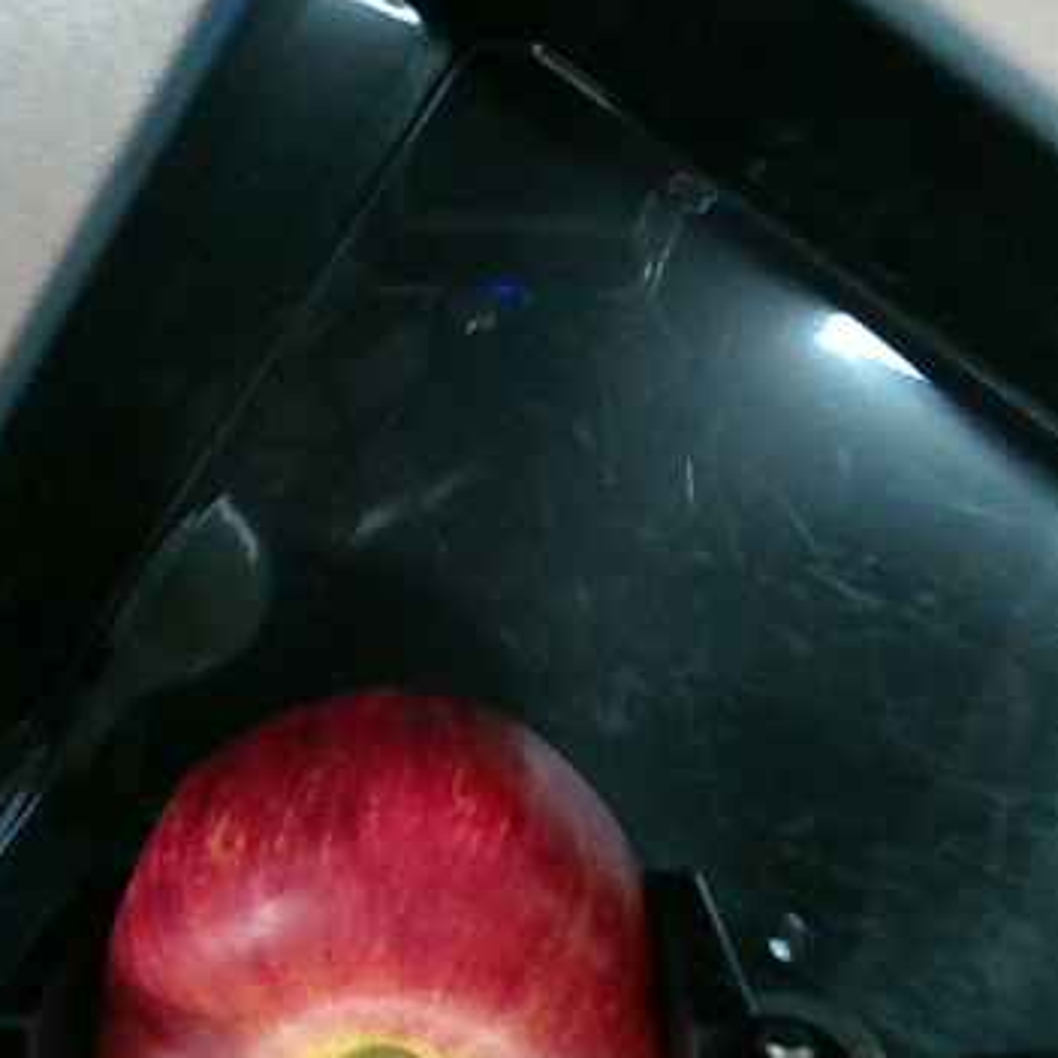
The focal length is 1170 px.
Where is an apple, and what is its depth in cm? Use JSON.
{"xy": [378, 938], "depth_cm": 12.0}
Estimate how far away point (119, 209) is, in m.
0.112
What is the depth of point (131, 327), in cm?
13.7
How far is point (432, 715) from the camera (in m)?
0.147
